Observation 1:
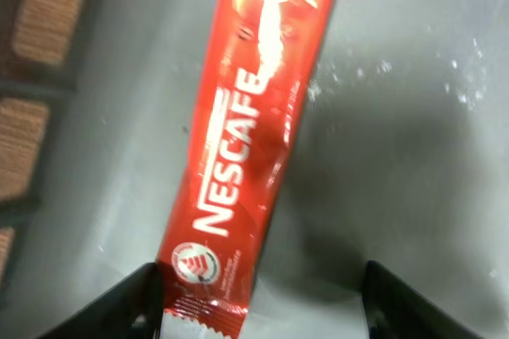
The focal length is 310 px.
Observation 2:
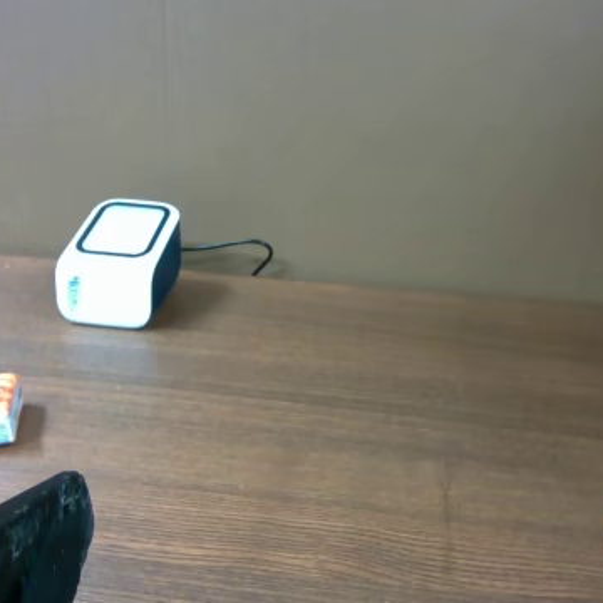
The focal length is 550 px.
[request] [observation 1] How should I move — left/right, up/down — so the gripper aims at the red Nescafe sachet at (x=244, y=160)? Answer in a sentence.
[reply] The planar move that aligns the end effector with the red Nescafe sachet at (x=244, y=160) is 0.2 inches left and 1.5 inches up.
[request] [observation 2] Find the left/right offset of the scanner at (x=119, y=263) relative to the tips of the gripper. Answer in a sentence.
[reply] The left/right displacement of the scanner at (x=119, y=263) relative to the tool tip is 8.4 inches left.
